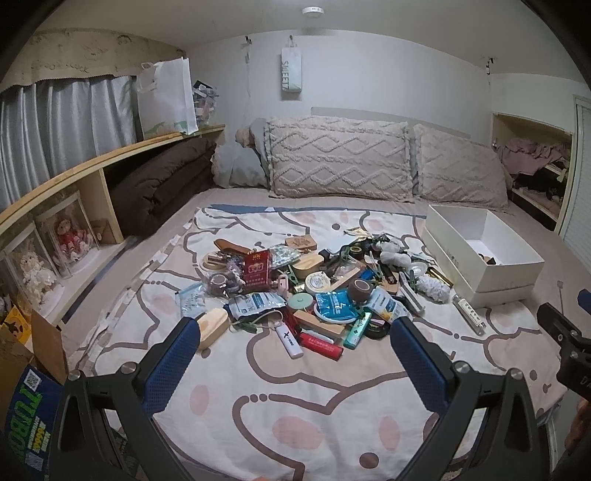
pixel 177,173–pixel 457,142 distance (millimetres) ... 1317
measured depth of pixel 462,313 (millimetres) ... 358
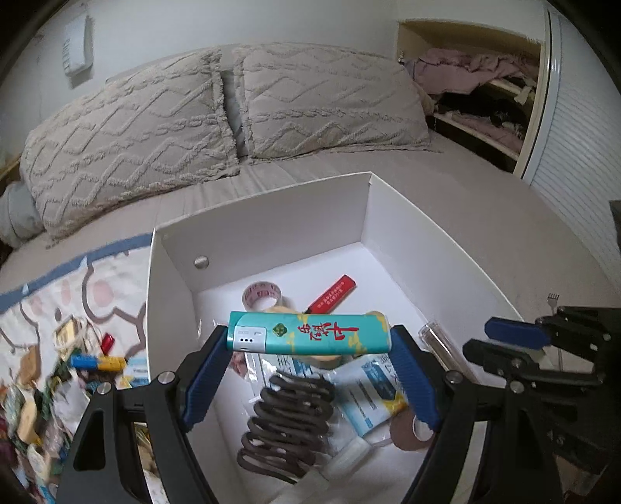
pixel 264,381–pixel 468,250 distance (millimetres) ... 389
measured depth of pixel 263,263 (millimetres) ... 303
